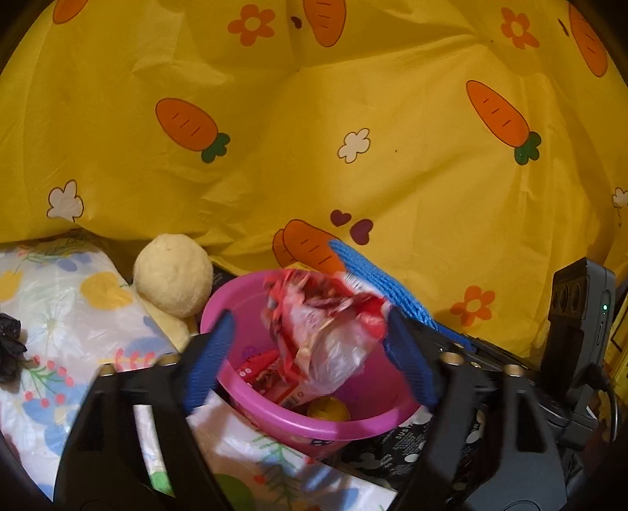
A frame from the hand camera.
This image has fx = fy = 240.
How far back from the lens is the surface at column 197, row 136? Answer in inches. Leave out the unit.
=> 15
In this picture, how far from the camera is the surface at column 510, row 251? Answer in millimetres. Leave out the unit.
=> 302
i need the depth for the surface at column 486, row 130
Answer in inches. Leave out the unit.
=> 11
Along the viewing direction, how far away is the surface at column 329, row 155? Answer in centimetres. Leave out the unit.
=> 41
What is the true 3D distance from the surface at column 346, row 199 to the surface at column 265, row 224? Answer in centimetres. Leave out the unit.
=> 19
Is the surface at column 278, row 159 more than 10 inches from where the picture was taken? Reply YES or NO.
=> YES.
